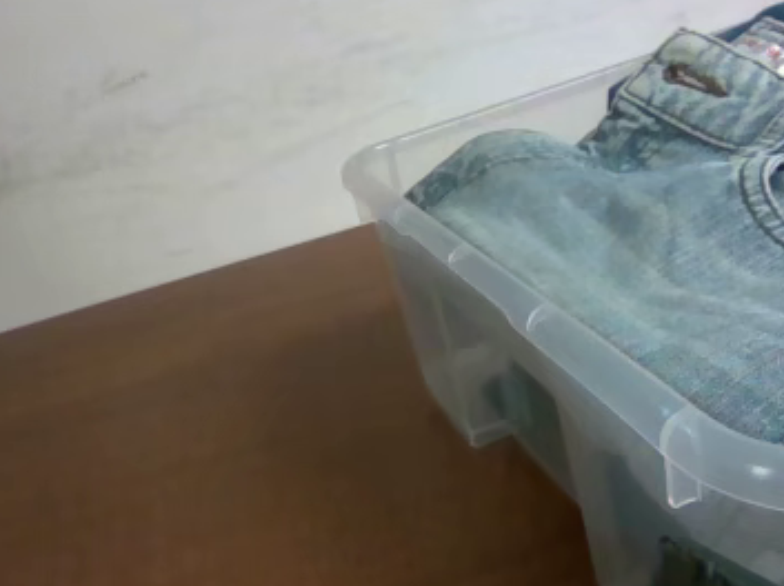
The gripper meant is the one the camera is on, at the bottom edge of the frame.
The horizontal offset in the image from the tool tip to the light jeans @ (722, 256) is 14 centimeters to the right.
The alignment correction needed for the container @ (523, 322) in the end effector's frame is 7 centimeters to the right and 2 centimeters down.
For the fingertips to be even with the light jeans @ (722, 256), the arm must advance 16 centimeters.
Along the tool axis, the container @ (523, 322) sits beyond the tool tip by 12 centimeters.
